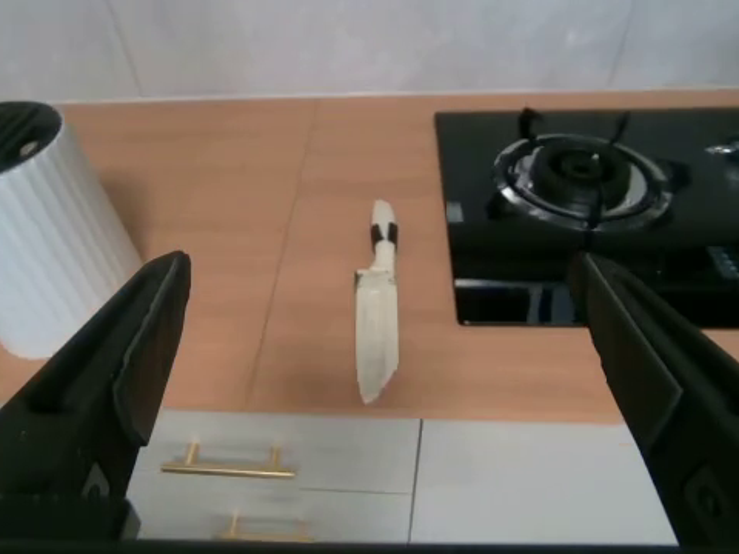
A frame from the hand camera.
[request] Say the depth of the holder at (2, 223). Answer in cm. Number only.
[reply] 37.3
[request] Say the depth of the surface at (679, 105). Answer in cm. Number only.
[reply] 74.7
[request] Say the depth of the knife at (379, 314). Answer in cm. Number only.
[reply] 45.1
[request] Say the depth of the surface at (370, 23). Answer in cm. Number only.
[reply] 73.2
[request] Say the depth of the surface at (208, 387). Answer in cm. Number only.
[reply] 41.8
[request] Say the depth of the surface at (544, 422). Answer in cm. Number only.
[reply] 40.5
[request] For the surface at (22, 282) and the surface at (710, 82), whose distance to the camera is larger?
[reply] surface at (710, 82)
